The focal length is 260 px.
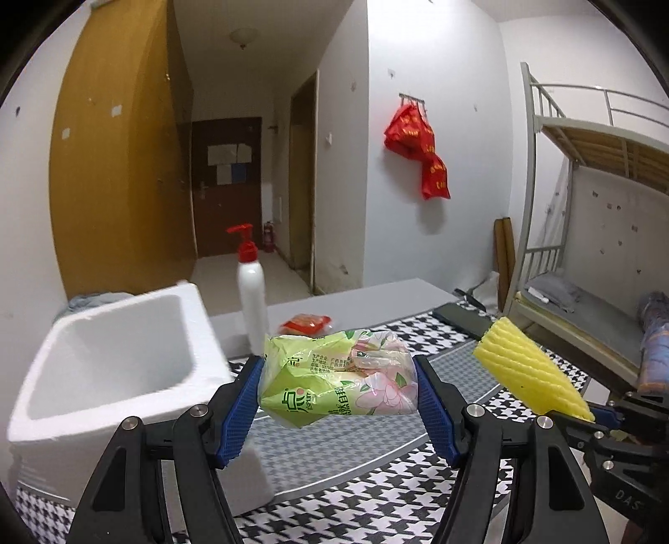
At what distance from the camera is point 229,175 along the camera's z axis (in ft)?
10.546

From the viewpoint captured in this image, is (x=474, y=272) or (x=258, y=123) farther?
(x=258, y=123)

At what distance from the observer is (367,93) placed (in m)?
1.118

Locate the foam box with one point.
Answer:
(109,356)

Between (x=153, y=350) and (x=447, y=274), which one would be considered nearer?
(x=153, y=350)

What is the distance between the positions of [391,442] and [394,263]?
4.668ft

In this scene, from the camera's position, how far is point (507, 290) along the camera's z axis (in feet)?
6.597

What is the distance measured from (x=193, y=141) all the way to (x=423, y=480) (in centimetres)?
405.2

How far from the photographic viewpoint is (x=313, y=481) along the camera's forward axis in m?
0.202

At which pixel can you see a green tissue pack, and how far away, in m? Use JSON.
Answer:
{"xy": [335, 377], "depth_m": 0.097}

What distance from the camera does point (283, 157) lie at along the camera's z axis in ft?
9.102

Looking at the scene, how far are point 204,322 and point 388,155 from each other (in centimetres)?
143.3

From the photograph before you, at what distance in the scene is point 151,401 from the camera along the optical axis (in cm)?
9.6

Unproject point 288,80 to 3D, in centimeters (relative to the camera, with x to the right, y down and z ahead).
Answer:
(-56.7, -249.5, 226.3)

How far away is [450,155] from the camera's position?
4.814ft

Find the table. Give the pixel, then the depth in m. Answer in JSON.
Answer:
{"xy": [360, 452], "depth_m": 0.236}

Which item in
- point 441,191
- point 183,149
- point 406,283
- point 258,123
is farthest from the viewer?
point 258,123

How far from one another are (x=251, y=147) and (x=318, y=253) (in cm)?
231.4

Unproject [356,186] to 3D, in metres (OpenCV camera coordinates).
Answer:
(0.120, -0.614, 1.427)

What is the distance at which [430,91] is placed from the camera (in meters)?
1.217
